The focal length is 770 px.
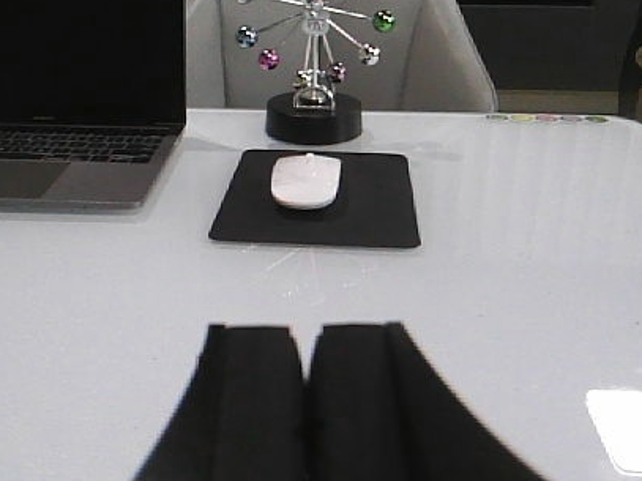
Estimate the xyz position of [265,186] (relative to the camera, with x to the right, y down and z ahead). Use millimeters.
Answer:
(-49, -47, 685)

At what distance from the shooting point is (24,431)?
0.401 m

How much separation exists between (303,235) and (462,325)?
0.153 meters

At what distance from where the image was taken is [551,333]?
493 mm

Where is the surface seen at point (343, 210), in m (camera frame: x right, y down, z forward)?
(0.018, -0.025, 0.641)

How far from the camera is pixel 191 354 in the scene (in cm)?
46.3

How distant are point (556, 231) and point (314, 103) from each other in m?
0.296

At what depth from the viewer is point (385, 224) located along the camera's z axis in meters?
0.620

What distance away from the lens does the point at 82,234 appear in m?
0.597

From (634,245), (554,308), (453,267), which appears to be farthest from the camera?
(634,245)

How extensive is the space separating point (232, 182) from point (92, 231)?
14.0 cm

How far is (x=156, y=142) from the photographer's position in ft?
2.488

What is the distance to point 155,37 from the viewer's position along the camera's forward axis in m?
0.778

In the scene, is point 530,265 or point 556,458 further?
point 530,265

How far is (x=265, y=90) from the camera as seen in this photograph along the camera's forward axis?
1.048 meters

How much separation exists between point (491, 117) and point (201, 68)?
37.7cm

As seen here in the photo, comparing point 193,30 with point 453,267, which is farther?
point 193,30

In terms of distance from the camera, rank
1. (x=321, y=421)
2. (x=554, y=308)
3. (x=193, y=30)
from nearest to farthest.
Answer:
(x=321, y=421) < (x=554, y=308) < (x=193, y=30)

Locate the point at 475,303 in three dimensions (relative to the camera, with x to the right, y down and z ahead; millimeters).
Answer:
(102, 41, 522)

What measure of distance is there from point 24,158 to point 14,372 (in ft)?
1.063

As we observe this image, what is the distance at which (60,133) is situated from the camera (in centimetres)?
77.5

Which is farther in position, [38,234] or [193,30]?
[193,30]

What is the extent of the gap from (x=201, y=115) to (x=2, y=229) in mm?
319
